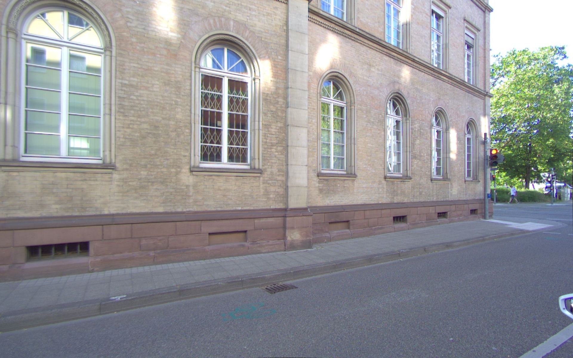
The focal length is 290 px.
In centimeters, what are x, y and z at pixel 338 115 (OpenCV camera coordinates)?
(156, -195, 911)

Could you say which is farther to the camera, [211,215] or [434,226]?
[434,226]

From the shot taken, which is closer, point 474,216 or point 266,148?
point 266,148

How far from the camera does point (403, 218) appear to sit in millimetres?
10366

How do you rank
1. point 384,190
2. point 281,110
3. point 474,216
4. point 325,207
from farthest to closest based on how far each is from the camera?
point 474,216 → point 384,190 → point 325,207 → point 281,110

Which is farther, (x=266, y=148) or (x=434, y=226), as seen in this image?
(x=434, y=226)

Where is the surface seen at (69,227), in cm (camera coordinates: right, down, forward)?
(-367, 74, 493)

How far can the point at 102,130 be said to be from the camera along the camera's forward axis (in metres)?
5.25

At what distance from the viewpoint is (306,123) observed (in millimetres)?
7644

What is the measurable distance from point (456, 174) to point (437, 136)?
1.89 meters

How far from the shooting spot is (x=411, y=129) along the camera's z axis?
10765mm

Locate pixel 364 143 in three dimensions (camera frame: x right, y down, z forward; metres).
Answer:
(2.34, -1.11, 9.09)

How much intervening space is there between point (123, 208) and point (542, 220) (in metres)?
16.8

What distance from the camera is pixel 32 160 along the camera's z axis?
4.74 metres

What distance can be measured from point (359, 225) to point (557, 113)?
28867 millimetres

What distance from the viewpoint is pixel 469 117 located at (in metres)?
13.7

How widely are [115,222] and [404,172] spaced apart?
9.05 metres

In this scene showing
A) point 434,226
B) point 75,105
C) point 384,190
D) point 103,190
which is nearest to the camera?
point 103,190

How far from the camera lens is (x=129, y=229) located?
211 inches

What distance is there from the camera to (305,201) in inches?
301

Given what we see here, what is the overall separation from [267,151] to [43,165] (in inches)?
160

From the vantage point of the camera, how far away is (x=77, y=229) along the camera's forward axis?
196 inches

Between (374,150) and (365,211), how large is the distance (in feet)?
6.34
